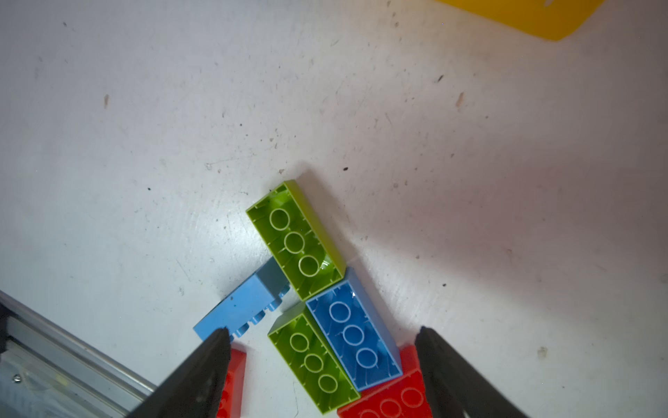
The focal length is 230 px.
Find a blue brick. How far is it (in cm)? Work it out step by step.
Position in the image: (258, 295)
Endpoints: (232, 292), (258, 322)
Apparent size = √((258 − 232)² + (322 − 292)²) = 40 px
True size ≈ 2.5 cm
Depth = focal length × true size / apparent size = 230 × 2.5 / 40 = 14.4 cm
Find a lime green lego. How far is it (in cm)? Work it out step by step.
Position in the image: (284, 218)
Endpoints: (268, 193), (327, 287)
Apparent size = √((327 − 268)² + (287 − 193)²) = 111 px
True size ≈ 6.4 cm
Depth = focal length × true size / apparent size = 230 × 6.4 / 111 = 13.3 cm
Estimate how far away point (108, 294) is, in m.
0.211
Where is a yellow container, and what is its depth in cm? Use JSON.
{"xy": [548, 19], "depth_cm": 9.3}
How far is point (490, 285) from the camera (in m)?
0.144
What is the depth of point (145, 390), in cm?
22.2
